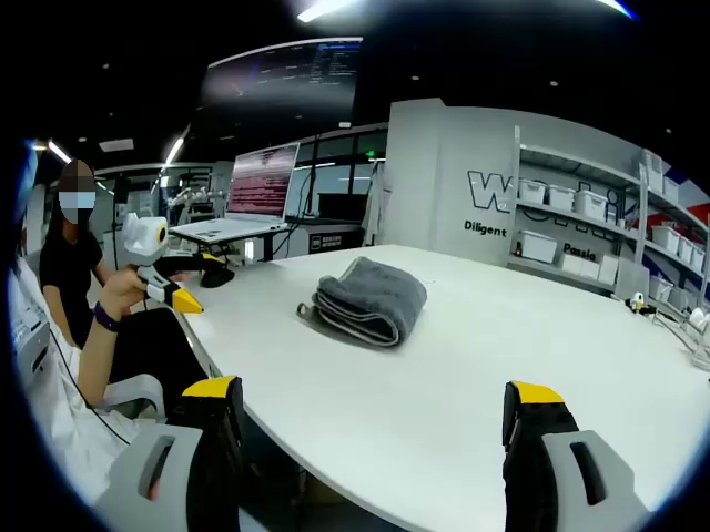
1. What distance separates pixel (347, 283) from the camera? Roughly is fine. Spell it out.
Fifteen inches
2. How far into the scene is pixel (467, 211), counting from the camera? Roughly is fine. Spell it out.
One hundred four inches
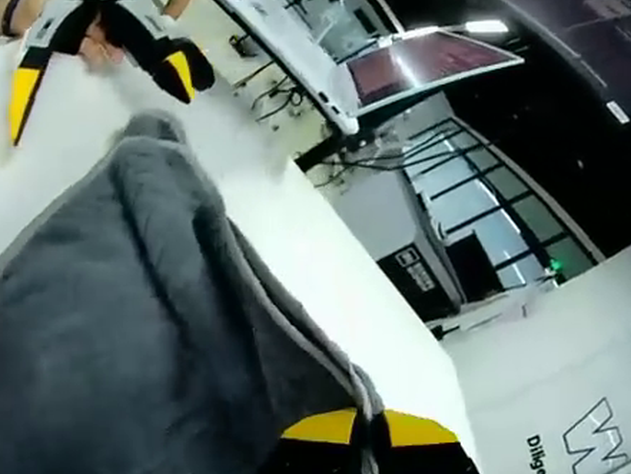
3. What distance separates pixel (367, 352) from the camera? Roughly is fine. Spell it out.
Sixteen inches
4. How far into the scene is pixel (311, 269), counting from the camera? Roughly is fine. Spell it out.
Fifteen inches
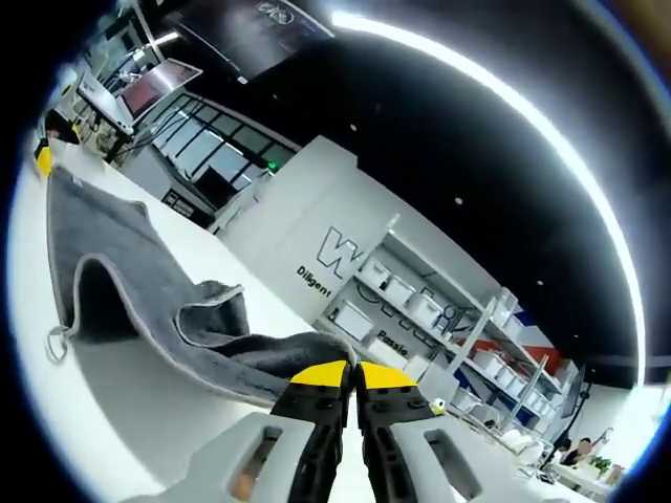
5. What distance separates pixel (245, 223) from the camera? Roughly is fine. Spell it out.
One hundred three inches
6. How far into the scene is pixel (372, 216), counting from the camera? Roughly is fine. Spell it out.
One hundred seventeen inches
